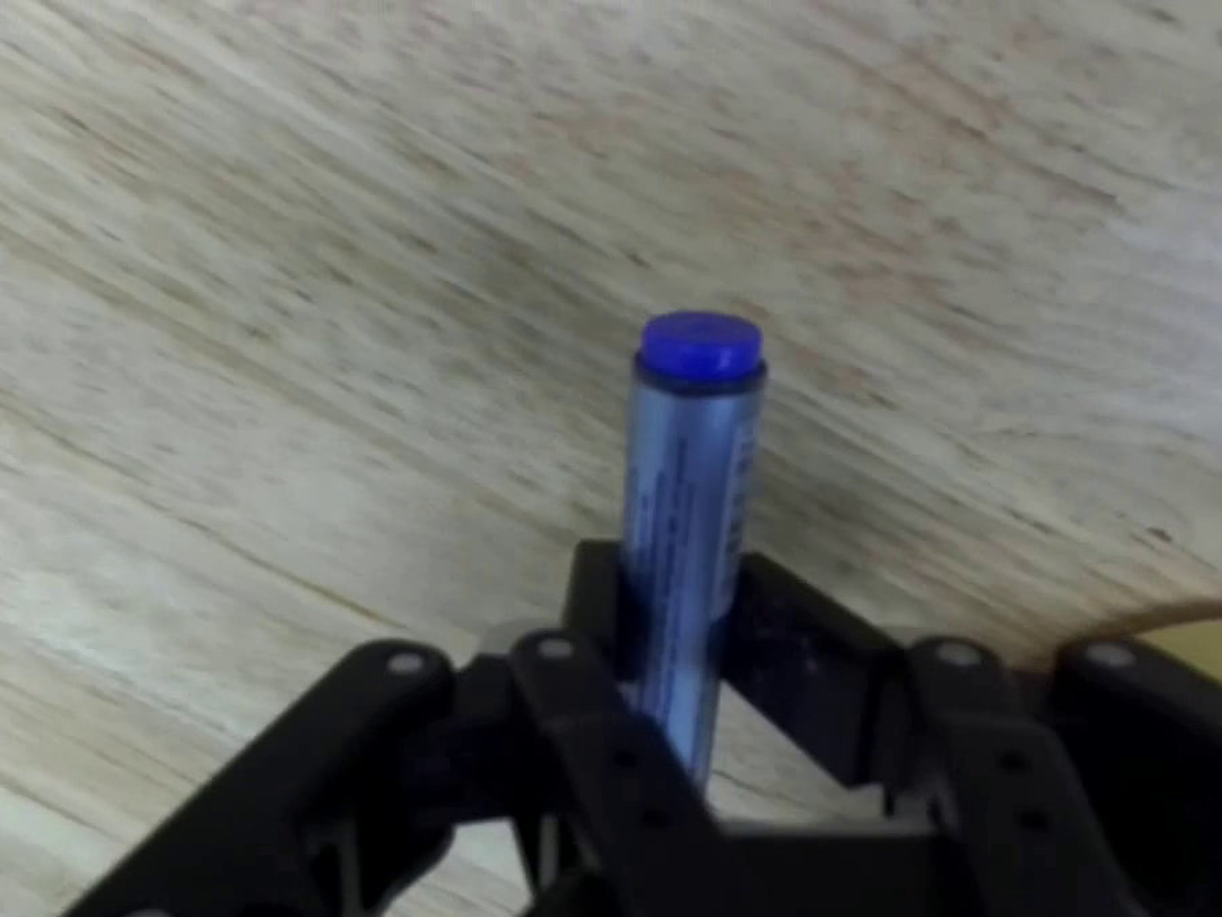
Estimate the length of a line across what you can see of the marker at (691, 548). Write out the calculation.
True size ~ 1.7 cm
Edges: (622, 539), (738, 555)
Size in pixels = sqrt((738 - 622)**2 + (555 - 539)**2) = 117 px
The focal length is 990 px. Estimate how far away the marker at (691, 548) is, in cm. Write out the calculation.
Distance from the camera = focal length * true size / size in pixels = 990 * 1.7 / 117 = 14.4 cm
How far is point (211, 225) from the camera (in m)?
0.180
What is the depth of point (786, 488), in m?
0.186
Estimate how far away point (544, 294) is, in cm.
17.6
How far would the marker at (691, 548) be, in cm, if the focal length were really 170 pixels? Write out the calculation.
Distance from the camera = focal length * true size / size in pixels = 170 * 1.7 / 117 = 2.5 cm
